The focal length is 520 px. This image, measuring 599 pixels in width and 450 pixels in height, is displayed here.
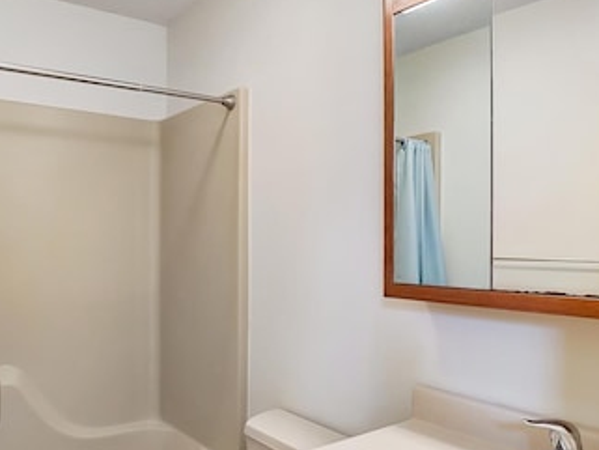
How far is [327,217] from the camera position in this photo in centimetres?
177

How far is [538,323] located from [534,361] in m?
0.09

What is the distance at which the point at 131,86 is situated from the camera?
202 centimetres

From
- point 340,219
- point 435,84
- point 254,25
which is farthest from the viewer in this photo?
point 254,25

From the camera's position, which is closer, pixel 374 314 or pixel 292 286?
pixel 374 314

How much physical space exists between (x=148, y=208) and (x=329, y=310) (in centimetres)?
138

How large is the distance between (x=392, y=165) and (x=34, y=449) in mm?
2030

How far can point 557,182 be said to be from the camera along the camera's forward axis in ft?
4.05

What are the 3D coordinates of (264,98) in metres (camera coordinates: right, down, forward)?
(-0.15, -0.50, 2.08)

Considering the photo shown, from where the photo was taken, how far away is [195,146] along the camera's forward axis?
8.05 feet

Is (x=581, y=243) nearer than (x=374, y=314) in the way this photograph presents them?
Yes

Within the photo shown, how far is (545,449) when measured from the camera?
119 centimetres

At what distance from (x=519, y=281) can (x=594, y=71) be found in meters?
0.48

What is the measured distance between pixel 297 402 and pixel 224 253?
71cm

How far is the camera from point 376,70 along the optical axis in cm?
162

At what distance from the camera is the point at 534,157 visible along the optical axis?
128 cm

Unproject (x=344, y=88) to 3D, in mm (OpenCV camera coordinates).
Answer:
(140, -439, 1725)

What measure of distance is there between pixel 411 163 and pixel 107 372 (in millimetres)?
1897

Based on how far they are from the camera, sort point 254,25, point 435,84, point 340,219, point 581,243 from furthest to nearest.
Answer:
point 254,25 > point 340,219 > point 435,84 > point 581,243

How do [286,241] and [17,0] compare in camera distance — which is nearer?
[286,241]

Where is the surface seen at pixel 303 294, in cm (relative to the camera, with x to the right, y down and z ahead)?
(1, 25, 187)

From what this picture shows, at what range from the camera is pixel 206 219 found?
2.36 metres

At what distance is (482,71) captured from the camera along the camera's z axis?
1.38 meters
